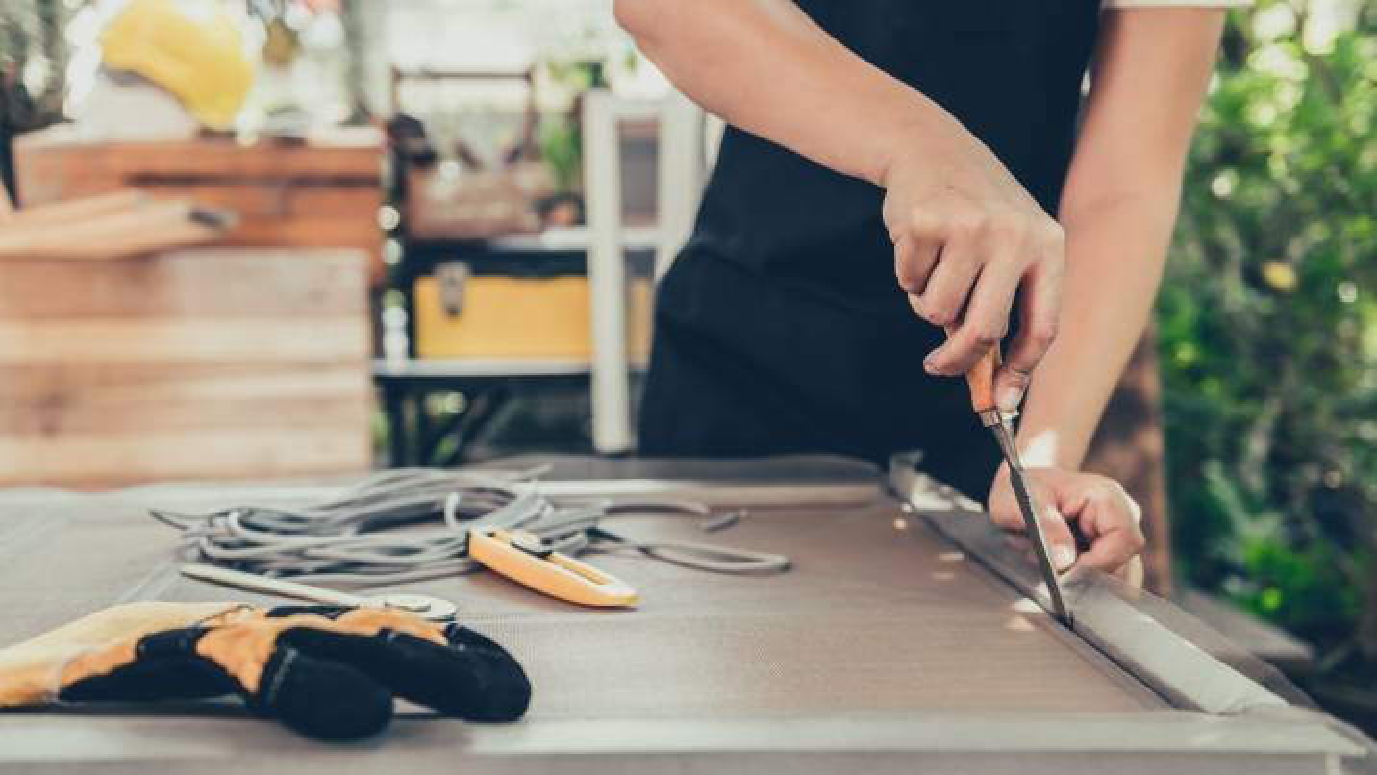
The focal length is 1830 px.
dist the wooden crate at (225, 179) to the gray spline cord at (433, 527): 1.23 m
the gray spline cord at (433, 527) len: 0.41 m
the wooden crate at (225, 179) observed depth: 2.35 m
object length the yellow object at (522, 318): 0.35 m
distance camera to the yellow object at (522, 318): 2.72 m
